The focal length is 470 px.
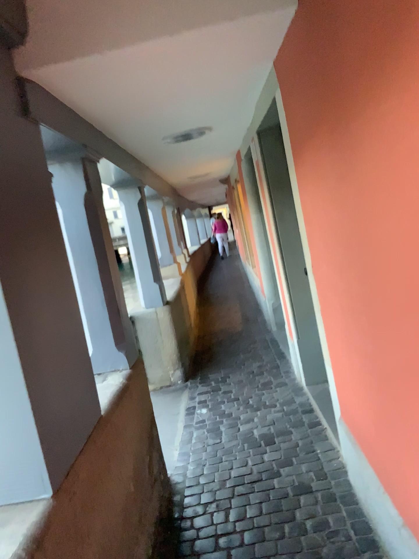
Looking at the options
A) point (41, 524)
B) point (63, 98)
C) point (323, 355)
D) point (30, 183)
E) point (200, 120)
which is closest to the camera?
point (41, 524)

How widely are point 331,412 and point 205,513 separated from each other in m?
1.12

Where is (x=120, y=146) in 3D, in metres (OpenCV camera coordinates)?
(-0.61, -0.87, 3.20)

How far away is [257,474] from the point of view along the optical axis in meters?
2.55

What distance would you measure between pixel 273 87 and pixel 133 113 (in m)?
0.72

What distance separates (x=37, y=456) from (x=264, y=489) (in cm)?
145

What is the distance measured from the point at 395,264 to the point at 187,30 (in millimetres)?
1040

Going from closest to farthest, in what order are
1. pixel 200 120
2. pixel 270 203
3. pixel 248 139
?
1. pixel 200 120
2. pixel 270 203
3. pixel 248 139

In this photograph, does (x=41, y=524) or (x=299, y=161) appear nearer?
(x=41, y=524)

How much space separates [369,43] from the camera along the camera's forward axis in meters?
1.01

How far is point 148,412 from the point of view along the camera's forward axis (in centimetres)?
264

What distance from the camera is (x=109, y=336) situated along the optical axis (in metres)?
2.44

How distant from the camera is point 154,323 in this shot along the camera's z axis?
427 centimetres

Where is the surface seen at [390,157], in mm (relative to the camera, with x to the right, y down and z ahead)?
(392, -250, 1005)

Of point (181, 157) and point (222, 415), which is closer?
point (222, 415)

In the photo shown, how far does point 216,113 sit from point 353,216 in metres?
1.72

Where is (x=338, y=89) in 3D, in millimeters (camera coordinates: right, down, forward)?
(358, -506, 1286)

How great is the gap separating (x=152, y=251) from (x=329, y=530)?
2851mm

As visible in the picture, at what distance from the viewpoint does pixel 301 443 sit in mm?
2777

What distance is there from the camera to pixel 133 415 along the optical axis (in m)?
2.30

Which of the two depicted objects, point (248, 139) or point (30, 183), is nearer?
point (30, 183)

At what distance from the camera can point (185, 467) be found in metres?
2.79

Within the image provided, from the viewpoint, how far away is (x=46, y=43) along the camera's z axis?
1587 mm
